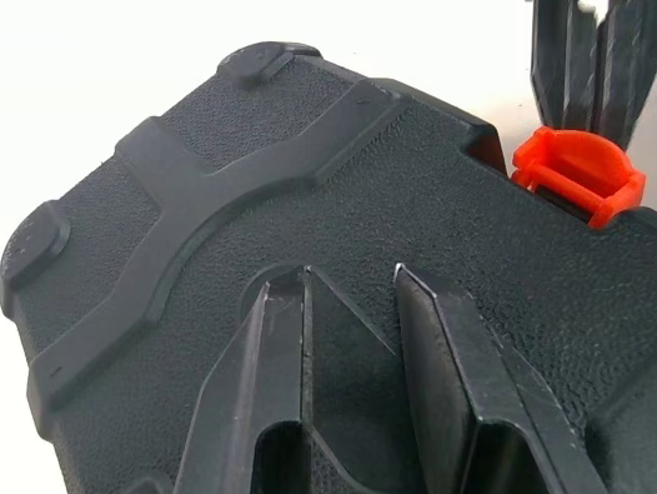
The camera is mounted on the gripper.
How far off is the spot at x=354, y=203 from whoever took this picture in meters?
0.117 m

How far off is the spot at x=550, y=265 from whoever took this picture in meters?
0.097 m

How far off is the spot at x=40, y=365 from whoever took this picture in meters?
0.114 m

How far off is the spot at x=119, y=405 from whoever took this picture in meters?
0.108 m

